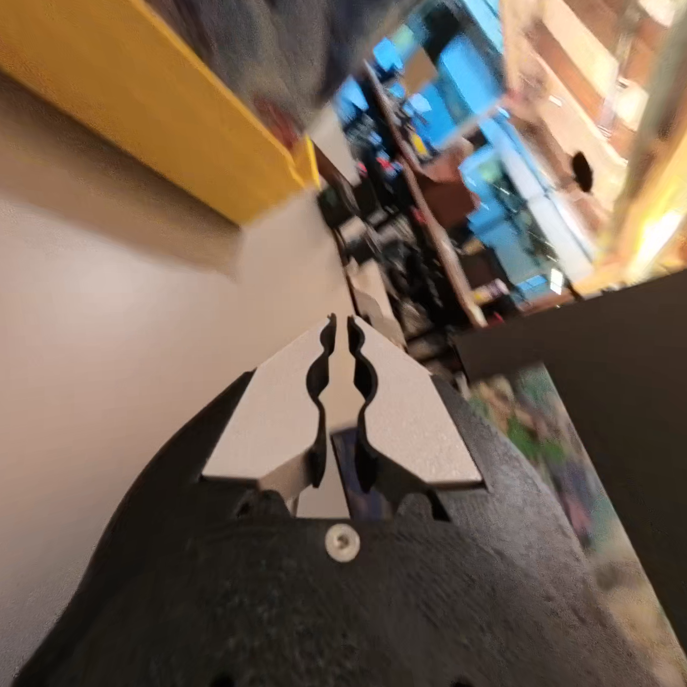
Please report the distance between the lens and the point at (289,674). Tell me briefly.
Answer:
The camera is 37 millimetres from the point at (289,674).
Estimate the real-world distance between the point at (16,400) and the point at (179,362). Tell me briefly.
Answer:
82 millimetres or so.
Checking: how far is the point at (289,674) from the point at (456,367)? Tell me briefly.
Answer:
Roughly 3772 millimetres.
